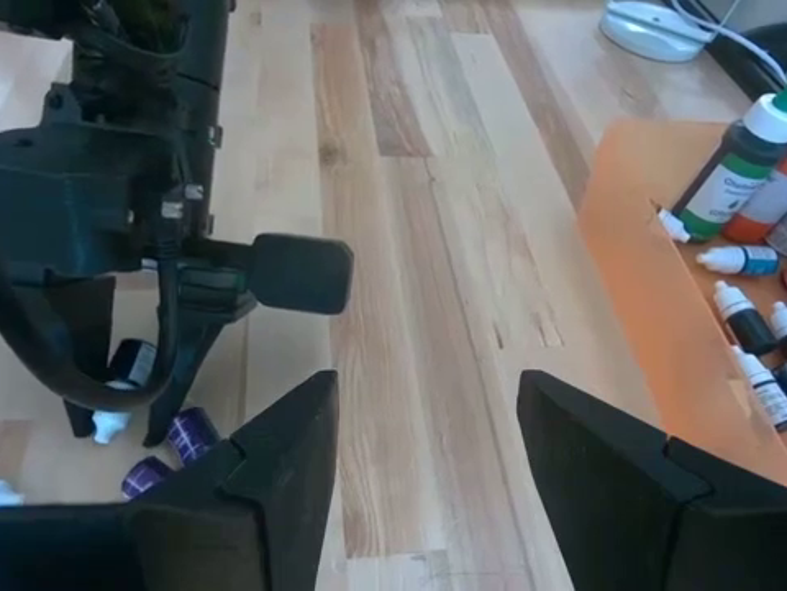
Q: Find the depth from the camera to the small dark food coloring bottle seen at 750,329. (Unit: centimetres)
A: 29.9
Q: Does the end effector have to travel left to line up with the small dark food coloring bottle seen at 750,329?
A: no
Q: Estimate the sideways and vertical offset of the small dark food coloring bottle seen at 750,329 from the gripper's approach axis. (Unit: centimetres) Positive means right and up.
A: [19.9, -6.5]
